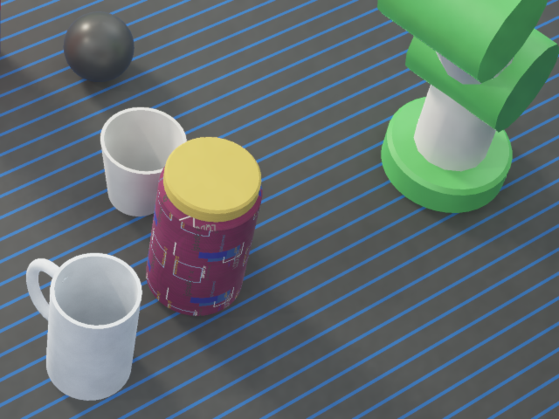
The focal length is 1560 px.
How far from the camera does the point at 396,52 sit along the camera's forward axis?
157.4cm

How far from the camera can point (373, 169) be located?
147.6 cm

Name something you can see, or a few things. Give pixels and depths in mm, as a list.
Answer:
- mug [93,301]: 1287 mm
- cup [140,151]: 1412 mm

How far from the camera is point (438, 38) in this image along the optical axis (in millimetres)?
1202

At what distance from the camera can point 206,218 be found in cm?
123.5

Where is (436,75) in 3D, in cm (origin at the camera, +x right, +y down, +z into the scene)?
(13.7, -11.7, 135.6)

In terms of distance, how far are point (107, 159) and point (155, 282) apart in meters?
0.115

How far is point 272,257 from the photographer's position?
1.397 m

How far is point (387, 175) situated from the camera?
4.816ft

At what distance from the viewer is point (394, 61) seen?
1.566 meters

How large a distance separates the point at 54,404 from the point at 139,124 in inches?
10.59

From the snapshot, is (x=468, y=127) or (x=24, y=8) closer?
(x=468, y=127)

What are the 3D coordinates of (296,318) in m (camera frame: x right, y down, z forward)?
(0.015, 0.095, 1.361)

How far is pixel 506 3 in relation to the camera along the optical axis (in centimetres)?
117.0

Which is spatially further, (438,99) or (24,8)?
(24,8)

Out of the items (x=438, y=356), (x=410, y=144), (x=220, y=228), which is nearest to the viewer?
(x=220, y=228)

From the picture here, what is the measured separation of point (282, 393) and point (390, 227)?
0.211m

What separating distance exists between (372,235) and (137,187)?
0.226 meters
